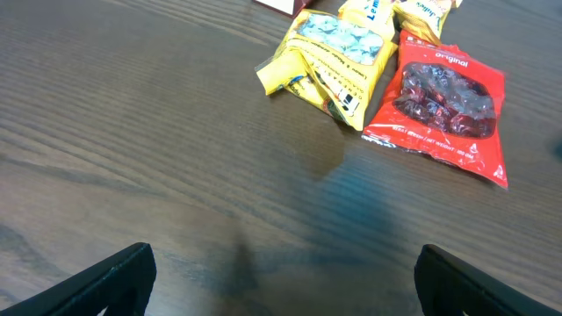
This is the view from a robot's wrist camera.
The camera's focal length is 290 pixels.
Input: Looking at this image, is the red packet seen at <435, 118> placed to the right or the left of the yellow packet seen at <327, 64>?
Output: right
Input: To reach the red packet seen at <435, 118> in this image, which way should the yellow packet seen at <327, 64> go vertically?
Output: down
